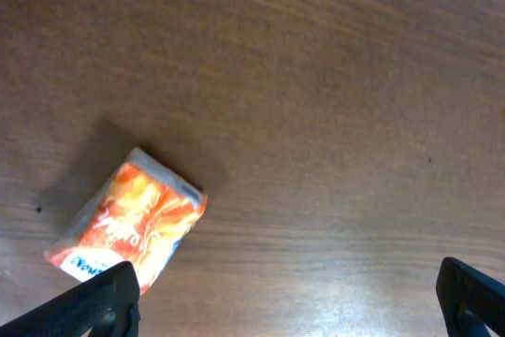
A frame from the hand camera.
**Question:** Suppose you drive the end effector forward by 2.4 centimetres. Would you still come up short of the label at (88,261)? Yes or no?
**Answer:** yes

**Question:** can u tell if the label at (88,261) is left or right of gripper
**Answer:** Left.

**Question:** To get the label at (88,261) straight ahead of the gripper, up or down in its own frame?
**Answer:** Down.

